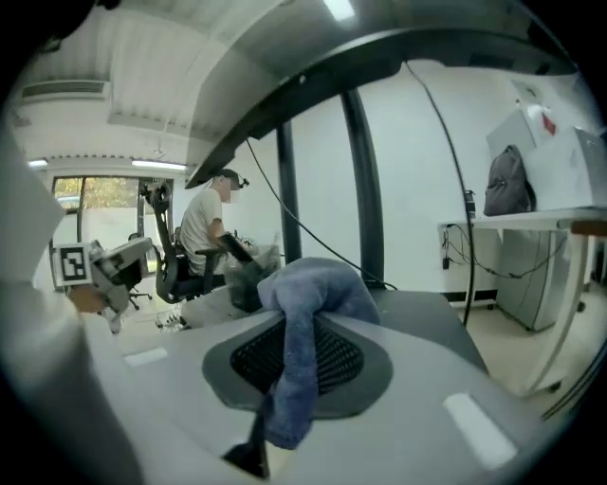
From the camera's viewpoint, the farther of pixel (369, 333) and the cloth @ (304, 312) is the cloth @ (304, 312).
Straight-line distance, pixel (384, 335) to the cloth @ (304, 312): 0.052 meters.
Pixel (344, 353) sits 0.064 meters from the camera.
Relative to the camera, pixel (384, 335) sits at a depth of 0.060 meters.
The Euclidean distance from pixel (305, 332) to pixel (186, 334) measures 0.072 meters.
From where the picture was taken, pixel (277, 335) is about 0.082 meters away.
